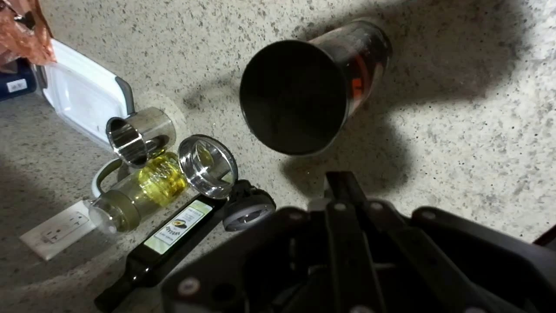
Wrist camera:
- Tell me if the metal cup located at (141, 134) would slide into a 0.2 metres opening without touching the sides.
- Yep
- Estimate how far the metal cup located at (141, 134) lies from the lid located at (207, 161) in the physical scene. In meters, please. No need to be exact. Reply in plain English.
- Estimated: 0.13 metres.
- Grasp planning: width of the lid located at (207, 161)? In meters, please. No need to be exact. Reply in plain English.
- 0.13 metres wide.
